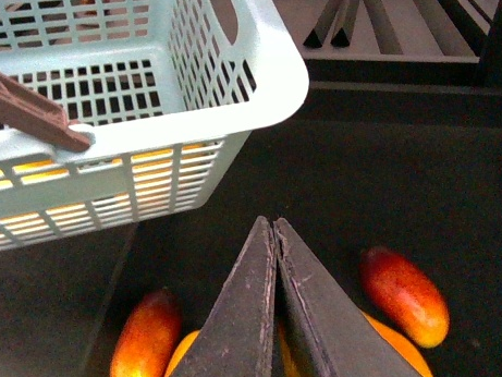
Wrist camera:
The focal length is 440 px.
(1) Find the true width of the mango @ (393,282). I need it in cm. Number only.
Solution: 6.0
